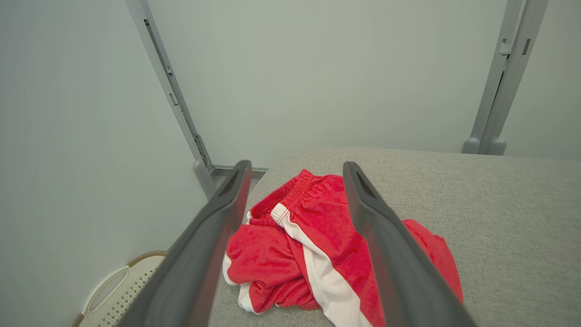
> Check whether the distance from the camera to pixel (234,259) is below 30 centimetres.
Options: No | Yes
Yes
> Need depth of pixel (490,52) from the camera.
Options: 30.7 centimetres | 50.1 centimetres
50.1 centimetres
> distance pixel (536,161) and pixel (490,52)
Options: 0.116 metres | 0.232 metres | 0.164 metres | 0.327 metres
0.327 metres
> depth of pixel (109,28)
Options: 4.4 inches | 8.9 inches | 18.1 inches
18.1 inches
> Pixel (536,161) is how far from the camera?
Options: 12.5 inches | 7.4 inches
12.5 inches
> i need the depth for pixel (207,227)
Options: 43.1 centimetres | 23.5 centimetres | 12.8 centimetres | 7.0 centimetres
7.0 centimetres
